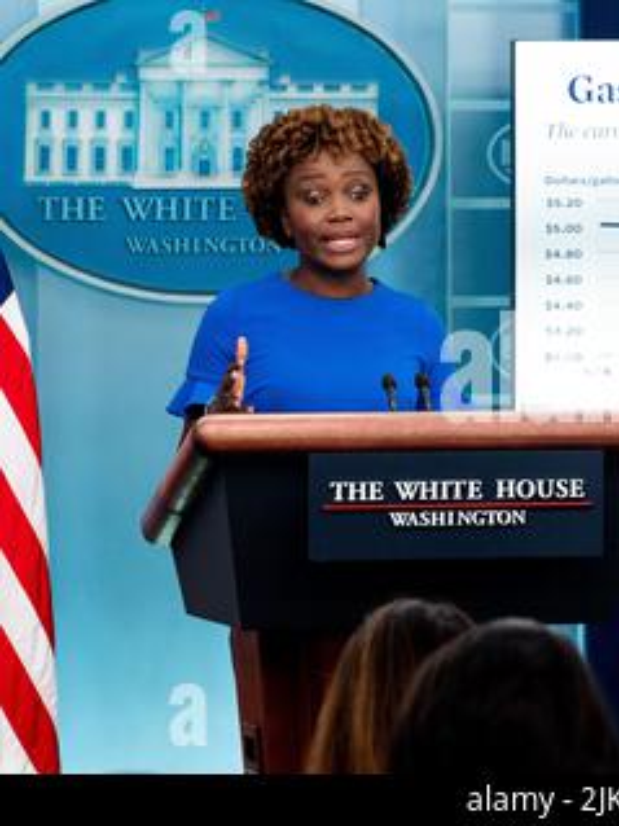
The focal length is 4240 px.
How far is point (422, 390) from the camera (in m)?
6.042
